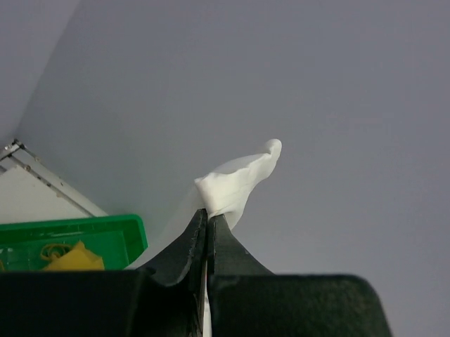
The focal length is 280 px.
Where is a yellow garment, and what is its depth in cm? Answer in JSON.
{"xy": [79, 259], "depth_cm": 45.7}
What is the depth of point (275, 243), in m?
0.53
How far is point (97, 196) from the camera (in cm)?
57.2
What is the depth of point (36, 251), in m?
0.46
